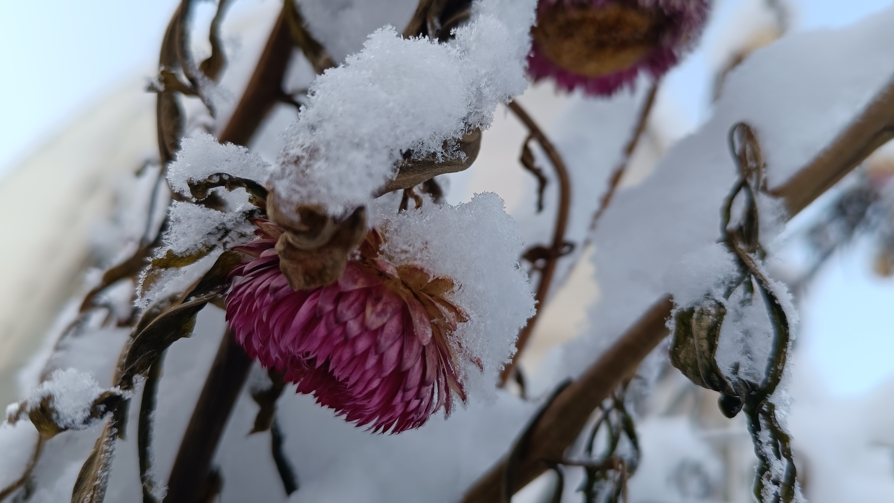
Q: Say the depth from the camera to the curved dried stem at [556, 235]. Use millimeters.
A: 105 millimeters
